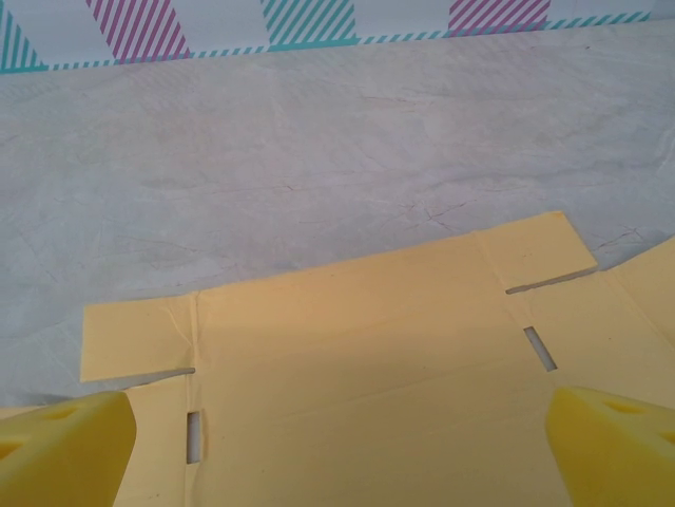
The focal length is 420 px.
> Depth reading at the spot at (x=291, y=307)? Tell me briefly.
19.9 cm from the camera.
> As seen in the photo, which lies farther from the camera: the spot at (x=428, y=179) or the spot at (x=239, y=402)? Answer in a sentence.
I'd go with the spot at (x=428, y=179).
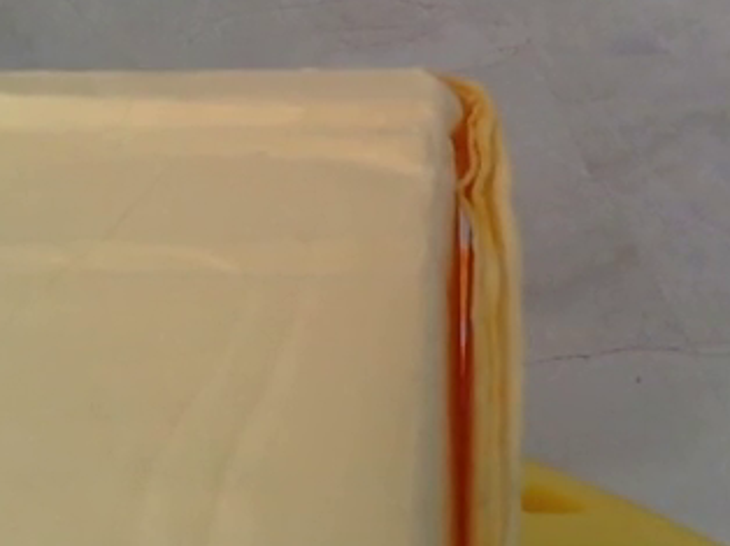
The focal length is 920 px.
> Depth reading at the spot at (x=724, y=91)? Tell me briefly.
20.7 cm from the camera.
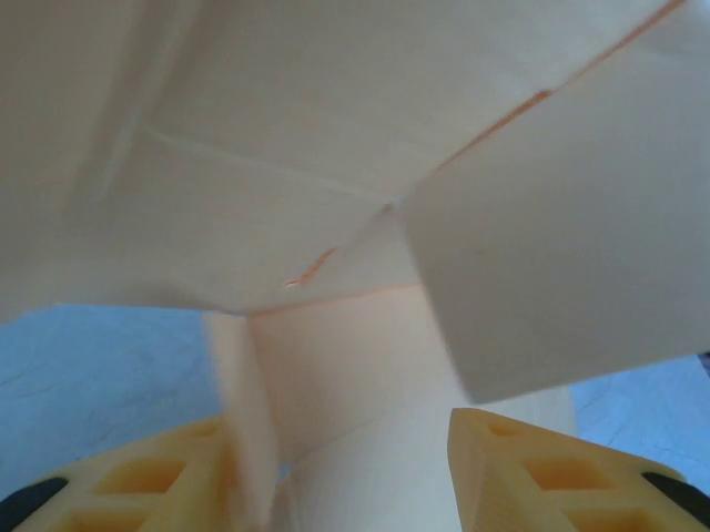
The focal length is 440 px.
> Depth reading at the spot at (x=127, y=400)? Tell me briefly.
14.2 cm from the camera.
